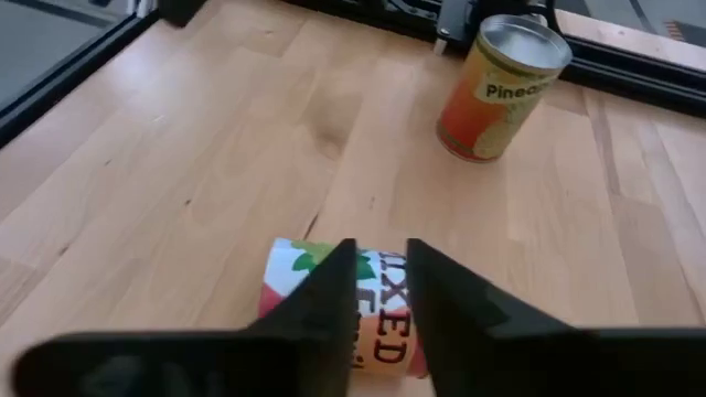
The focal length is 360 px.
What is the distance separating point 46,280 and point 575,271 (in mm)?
349

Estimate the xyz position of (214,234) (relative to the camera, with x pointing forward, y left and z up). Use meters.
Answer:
(0.241, 0.094, -0.025)

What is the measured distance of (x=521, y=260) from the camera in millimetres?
263

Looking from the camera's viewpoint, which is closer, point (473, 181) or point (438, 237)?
point (438, 237)

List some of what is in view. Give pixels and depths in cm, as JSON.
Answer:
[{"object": "fallen can", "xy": [389, 313], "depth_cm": 16.1}]

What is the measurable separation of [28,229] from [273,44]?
268mm

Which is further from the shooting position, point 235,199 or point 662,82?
point 662,82

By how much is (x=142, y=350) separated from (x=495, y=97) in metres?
0.276

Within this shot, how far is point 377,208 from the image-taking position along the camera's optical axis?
272 mm

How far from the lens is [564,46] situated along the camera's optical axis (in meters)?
0.258

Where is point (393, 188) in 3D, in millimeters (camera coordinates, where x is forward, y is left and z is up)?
(286, -31, 8)

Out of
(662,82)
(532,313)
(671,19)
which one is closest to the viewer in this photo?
(532,313)

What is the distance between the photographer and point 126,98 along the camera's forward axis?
12.02 inches

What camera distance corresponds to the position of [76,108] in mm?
291

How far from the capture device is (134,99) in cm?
30.6

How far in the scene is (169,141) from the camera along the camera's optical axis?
28.3 cm

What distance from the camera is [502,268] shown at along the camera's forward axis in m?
0.257

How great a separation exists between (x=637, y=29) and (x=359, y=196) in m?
0.546
